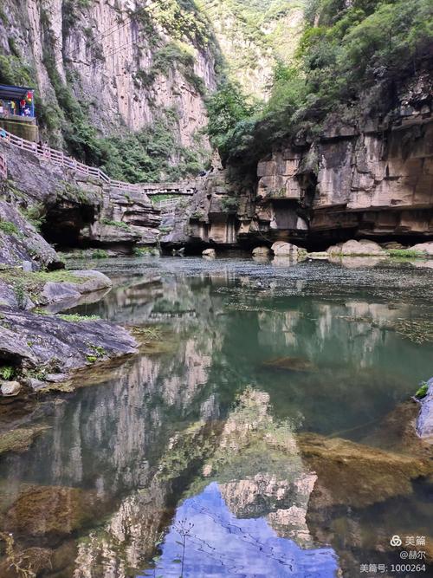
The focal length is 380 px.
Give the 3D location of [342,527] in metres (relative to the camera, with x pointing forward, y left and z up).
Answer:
(2.36, -0.78, -1.47)

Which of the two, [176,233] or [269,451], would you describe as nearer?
[269,451]

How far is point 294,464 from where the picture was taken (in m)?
3.10

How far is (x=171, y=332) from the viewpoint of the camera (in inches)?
302

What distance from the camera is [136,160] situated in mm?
48625

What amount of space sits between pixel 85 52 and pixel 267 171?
34.4 m

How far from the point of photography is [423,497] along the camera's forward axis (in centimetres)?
260

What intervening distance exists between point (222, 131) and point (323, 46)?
9.89 m

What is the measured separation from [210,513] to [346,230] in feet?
89.7

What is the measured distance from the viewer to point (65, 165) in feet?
77.5

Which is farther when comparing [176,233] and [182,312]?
[176,233]

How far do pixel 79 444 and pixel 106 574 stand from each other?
5.17 feet

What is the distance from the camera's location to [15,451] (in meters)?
3.23

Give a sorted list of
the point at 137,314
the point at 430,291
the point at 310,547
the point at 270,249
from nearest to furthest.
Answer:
the point at 310,547
the point at 137,314
the point at 430,291
the point at 270,249

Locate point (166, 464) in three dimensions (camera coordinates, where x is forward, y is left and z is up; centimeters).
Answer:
(310, 40, -143)

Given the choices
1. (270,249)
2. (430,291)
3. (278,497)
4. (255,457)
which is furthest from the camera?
(270,249)

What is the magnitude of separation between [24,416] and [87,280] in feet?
27.7

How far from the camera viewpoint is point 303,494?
8.94ft

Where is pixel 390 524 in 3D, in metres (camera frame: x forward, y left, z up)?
(2.36, -1.08, -1.46)

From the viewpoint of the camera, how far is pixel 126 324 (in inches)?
317

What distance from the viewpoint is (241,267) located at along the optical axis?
2145cm

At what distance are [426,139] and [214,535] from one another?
2352cm

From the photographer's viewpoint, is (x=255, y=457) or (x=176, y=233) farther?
(x=176, y=233)
